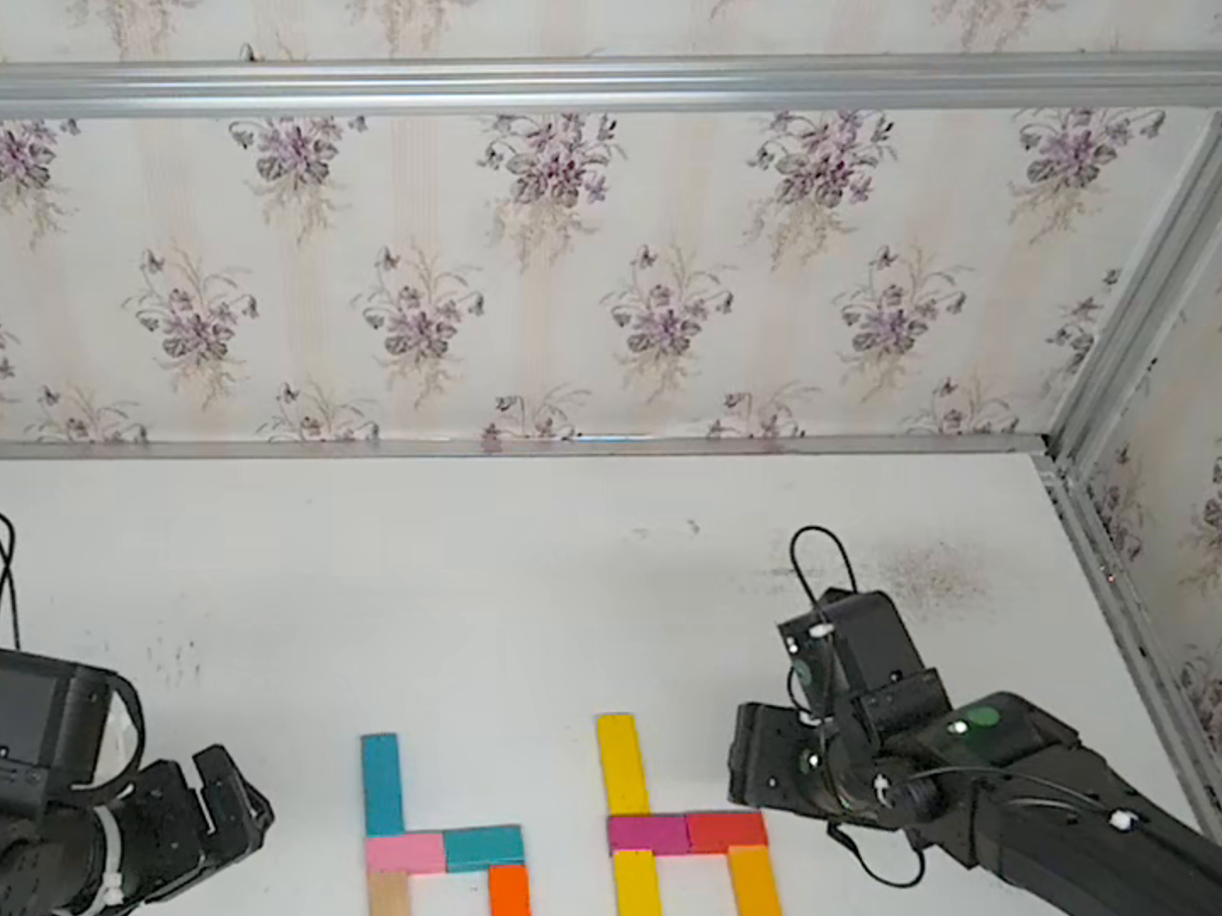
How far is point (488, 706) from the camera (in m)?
1.09
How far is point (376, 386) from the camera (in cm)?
122.0
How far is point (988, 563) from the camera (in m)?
1.15
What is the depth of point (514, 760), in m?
1.01
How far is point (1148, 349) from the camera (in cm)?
115.6
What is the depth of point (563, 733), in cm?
102.3
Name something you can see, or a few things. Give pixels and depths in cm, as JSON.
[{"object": "pink block", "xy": [424, 853], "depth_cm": 94.0}, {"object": "short teal block", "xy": [464, 848], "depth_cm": 94.3}, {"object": "long teal block", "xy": [381, 757], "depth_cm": 99.9}, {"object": "natural wood block", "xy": [390, 915], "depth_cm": 91.5}, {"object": "orange flat block", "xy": [509, 891], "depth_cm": 92.5}]
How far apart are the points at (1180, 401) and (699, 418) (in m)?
0.44
